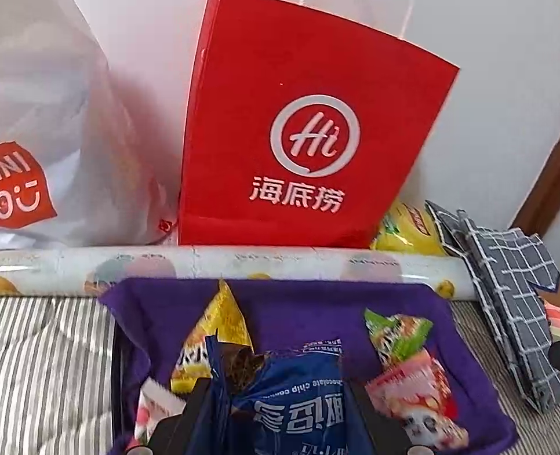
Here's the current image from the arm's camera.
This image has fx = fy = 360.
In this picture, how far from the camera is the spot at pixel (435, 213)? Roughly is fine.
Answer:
Estimated at 21 inches.
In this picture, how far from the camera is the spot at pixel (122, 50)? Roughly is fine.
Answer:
Estimated at 13 inches.
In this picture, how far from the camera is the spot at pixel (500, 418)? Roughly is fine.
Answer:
Estimated at 10 inches.
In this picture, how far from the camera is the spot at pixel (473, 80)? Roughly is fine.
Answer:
Estimated at 18 inches.
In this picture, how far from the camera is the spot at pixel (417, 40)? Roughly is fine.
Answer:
Estimated at 16 inches.
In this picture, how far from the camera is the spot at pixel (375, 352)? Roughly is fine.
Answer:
Estimated at 13 inches.
